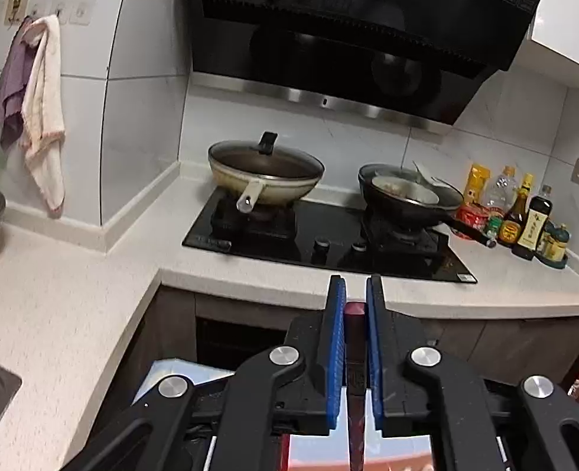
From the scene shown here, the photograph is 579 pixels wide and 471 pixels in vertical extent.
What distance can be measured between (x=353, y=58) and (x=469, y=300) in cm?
73.5

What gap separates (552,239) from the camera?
102.7cm

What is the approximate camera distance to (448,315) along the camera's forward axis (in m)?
0.780

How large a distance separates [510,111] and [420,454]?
127.7 cm

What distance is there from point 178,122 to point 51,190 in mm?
575

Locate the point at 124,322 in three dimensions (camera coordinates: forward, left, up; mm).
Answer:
(557, 281, -150)

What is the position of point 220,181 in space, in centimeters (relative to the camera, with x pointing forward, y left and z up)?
(91.1, 17.9, 13.3)

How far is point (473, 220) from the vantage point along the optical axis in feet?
3.684

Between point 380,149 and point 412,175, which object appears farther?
point 380,149

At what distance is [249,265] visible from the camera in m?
0.808

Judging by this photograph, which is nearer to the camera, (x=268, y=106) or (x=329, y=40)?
(x=329, y=40)

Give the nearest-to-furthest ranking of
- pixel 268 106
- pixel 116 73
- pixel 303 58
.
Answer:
pixel 116 73 < pixel 303 58 < pixel 268 106

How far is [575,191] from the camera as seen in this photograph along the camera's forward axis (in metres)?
1.038

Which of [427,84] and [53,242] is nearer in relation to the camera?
[53,242]

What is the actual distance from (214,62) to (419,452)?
1082 mm

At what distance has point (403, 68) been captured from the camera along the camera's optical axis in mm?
948

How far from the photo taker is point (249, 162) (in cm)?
90.7

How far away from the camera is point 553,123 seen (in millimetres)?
1140

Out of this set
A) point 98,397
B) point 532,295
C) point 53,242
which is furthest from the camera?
point 532,295

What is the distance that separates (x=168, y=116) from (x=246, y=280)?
58.5 centimetres

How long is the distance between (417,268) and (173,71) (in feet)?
2.862

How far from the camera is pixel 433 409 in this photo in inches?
2.57

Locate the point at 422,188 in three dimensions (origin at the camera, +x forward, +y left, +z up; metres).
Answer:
(0.958, -0.367, 0.128)
